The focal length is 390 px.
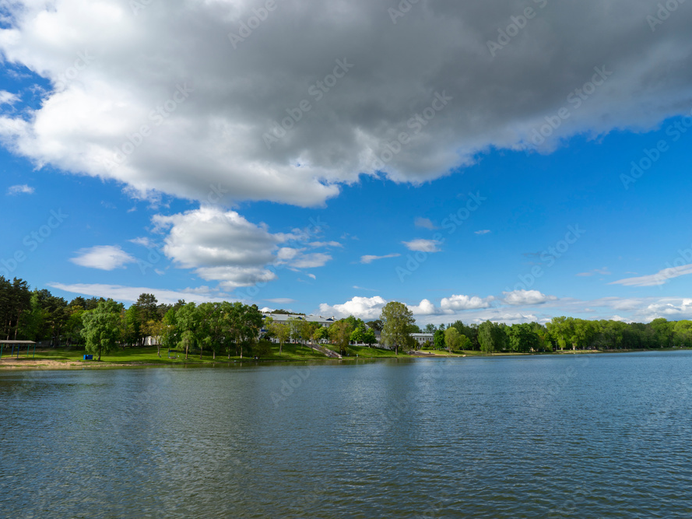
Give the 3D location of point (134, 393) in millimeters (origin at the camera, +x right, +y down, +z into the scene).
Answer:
(-30199, 19374, 56299)

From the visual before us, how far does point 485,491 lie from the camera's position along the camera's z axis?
2091 cm

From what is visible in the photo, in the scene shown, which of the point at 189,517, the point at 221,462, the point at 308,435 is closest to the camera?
the point at 189,517

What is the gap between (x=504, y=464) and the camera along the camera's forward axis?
25.0m

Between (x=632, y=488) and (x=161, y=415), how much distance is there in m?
40.2

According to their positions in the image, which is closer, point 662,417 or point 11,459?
point 11,459

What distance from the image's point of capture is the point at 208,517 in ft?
60.2

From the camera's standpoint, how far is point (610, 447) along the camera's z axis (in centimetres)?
2796

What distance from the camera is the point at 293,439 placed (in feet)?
104

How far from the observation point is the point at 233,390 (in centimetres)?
6022

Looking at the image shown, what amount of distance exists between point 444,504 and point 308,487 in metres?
7.44

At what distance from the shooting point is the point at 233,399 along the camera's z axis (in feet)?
168

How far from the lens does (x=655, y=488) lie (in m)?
21.0

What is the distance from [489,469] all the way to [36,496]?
25563 mm

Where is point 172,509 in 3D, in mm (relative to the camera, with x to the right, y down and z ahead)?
(-8567, 12439, 19427)

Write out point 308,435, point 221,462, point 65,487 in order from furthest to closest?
point 308,435 > point 221,462 > point 65,487

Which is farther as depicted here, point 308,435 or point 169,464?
point 308,435

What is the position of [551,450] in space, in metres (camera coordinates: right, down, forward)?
(14.77, 13.81, 27.75)

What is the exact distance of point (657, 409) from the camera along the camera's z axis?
40.9m

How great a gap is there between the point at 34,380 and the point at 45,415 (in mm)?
42046

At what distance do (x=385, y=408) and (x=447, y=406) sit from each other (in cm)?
723

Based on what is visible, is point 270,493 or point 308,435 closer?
point 270,493

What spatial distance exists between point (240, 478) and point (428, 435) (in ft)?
52.8
